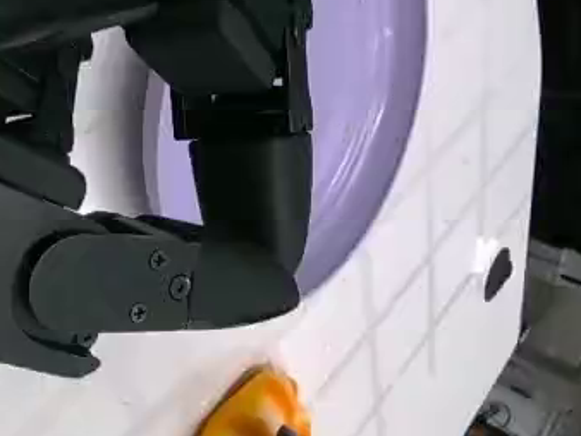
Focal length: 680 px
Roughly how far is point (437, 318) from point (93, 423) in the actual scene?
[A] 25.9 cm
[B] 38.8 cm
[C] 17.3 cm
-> B
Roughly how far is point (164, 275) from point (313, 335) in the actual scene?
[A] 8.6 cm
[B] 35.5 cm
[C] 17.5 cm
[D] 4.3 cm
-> B
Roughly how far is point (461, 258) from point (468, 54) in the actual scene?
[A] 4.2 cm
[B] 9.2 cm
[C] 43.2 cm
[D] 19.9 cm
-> D
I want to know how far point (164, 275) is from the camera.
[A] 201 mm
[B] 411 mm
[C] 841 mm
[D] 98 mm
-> D
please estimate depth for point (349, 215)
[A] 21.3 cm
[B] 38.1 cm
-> B
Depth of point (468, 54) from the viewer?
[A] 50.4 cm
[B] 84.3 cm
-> A
